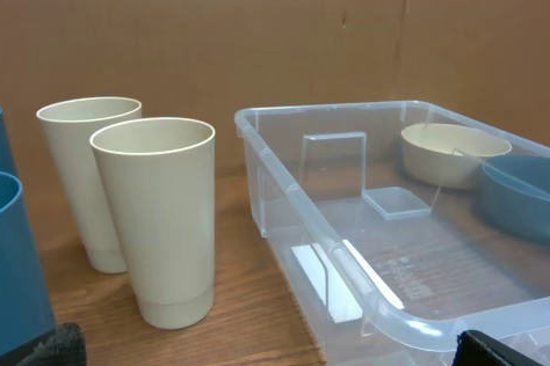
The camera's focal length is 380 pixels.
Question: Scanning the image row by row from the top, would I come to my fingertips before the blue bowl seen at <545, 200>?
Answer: no

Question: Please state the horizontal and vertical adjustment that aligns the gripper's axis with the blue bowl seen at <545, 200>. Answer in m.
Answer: right by 0.267m, down by 0.081m

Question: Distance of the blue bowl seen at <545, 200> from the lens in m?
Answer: 0.365m

